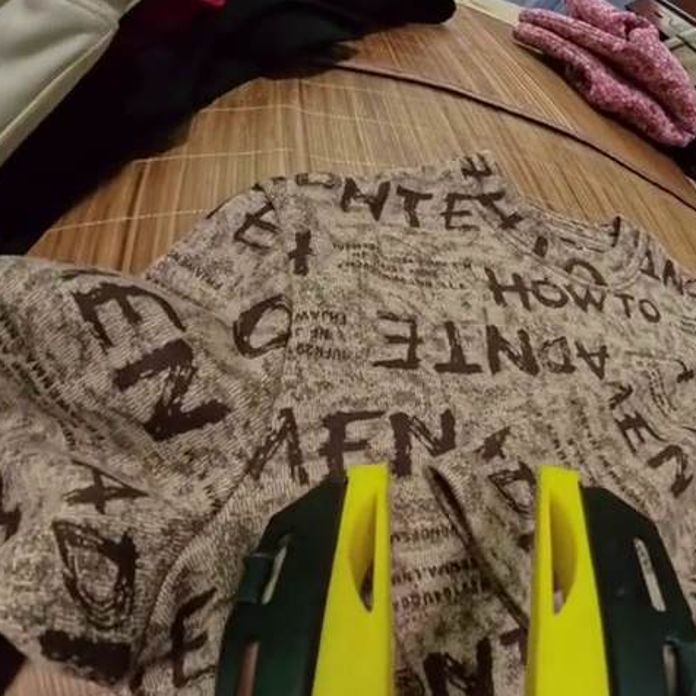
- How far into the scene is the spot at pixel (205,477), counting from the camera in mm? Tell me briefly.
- It's roughly 222 mm from the lens.
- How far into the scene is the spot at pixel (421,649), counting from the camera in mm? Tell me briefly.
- It's roughly 195 mm from the lens.
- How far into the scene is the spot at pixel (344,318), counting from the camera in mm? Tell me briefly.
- It's roughly 303 mm from the lens.
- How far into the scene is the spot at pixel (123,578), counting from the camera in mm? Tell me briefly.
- It's roughly 155 mm from the lens.
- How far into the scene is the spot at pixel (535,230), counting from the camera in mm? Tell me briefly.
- It's roughly 431 mm from the lens.
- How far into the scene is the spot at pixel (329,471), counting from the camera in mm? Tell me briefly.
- It's roughly 244 mm from the lens.
